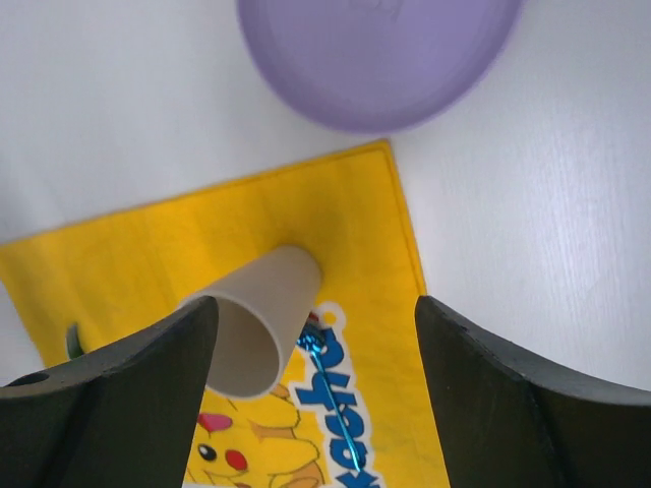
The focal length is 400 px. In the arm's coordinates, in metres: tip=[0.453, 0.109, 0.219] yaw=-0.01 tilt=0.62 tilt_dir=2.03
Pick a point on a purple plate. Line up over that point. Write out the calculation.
Purple plate: at (376, 51)
Spot straight below the gripper: (392, 199)
Offset right in the picture ≈ -0.017 m
Offset up in the picture ≈ 0.111 m
Picture right, in the arm's axes = (cos(yaw), sin(yaw)) = (cos(-0.01), sin(-0.01)) = (1.000, -0.010)
Picture up, in the arm's axes = (-sin(yaw), cos(yaw)) = (0.010, 1.000)
Move = offset right × picture right + offset up × picture up = -0.017 × (1.000, -0.010) + 0.111 × (0.010, 1.000) = (-0.016, 0.111) m
New position = tip + move = (0.453, 0.109) + (-0.016, 0.111) = (0.437, 0.220) m
Distance to move = √((-0.016)² + 0.111²) = 0.112 m
Lined up already (within 0.02 m)? 0.112 ≥ 0.02, so no
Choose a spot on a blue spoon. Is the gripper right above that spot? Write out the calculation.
Blue spoon: at (334, 391)
Spot straight below the gripper: (392, 199)
Offset right in the picture ≈ -0.049 m
Offset up in the picture ≈ -0.211 m
Picture right, in the arm's axes = (cos(yaw), sin(yaw)) = (cos(-0.01), sin(-0.01)) = (1.000, -0.010)
Picture up, in the arm's axes = (-sin(yaw), cos(yaw)) = (0.010, 1.000)
Move = offset right × picture right + offset up × picture up = -0.049 × (1.000, -0.010) + (-0.211) × (0.010, 1.000) = (-0.051, -0.211) m
New position = tip + move = (0.453, 0.109) + (-0.051, -0.211) = (0.402, -0.102) m
Distance to move = √((-0.051)² + (-0.211)²) = 0.217 m
Lined up (within 0.02 m)? 0.217 ≥ 0.02, so no
